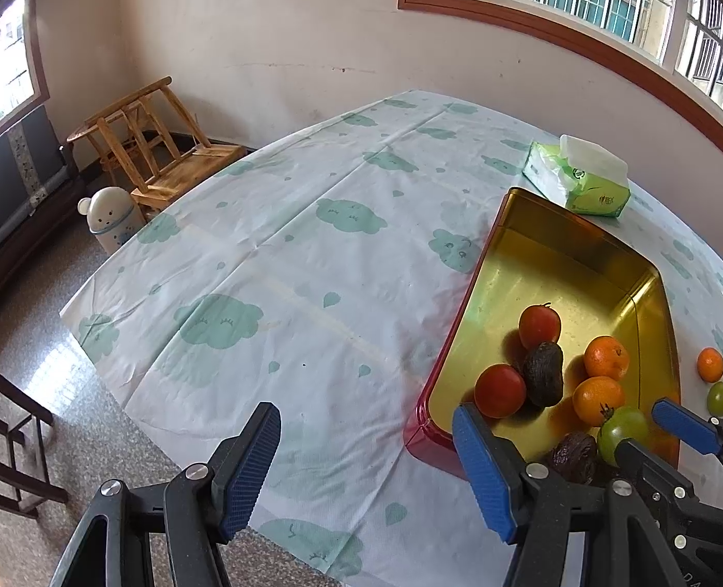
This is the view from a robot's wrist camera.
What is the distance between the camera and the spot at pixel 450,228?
11.2 inches

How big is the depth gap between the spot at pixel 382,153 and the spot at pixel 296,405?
7.9 inches

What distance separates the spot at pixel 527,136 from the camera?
19.0 inches

